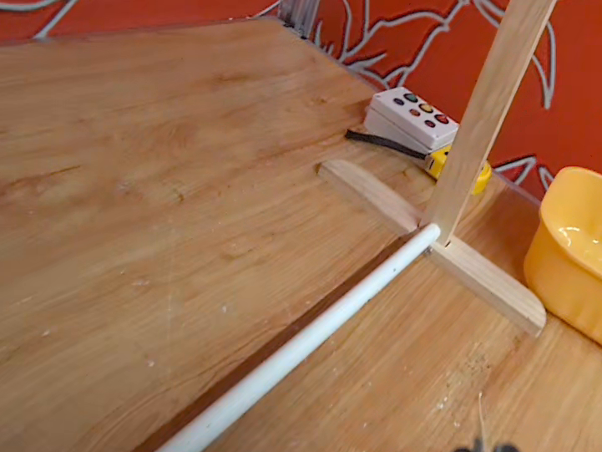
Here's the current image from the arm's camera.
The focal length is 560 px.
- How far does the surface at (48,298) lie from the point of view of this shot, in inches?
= 14.3
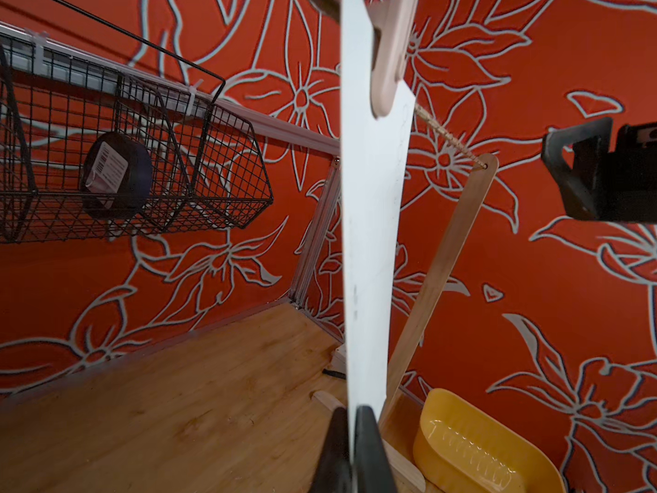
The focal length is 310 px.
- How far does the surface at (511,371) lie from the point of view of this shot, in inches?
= 24.2
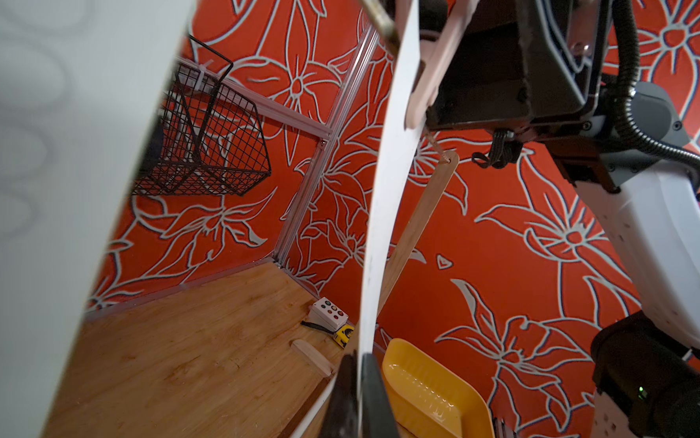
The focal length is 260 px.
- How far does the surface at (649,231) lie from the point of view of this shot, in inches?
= 8.1
